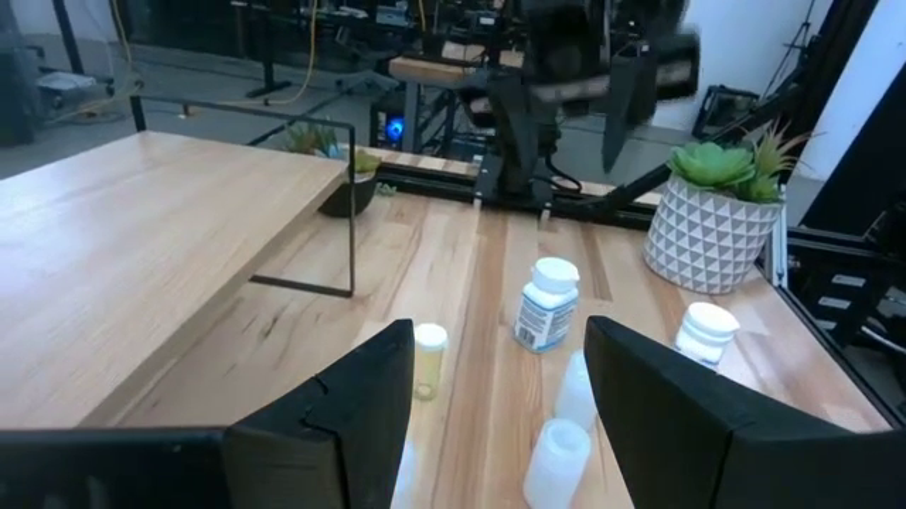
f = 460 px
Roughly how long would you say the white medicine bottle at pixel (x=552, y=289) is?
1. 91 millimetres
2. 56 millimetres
1
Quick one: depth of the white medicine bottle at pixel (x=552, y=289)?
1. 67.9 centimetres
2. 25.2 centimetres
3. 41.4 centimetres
3
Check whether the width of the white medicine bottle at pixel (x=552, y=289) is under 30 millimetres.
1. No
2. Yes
1
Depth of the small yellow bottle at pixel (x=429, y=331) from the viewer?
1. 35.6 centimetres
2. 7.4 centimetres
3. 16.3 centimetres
1
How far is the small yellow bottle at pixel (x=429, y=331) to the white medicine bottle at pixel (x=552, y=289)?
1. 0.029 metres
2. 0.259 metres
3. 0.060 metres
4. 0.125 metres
4
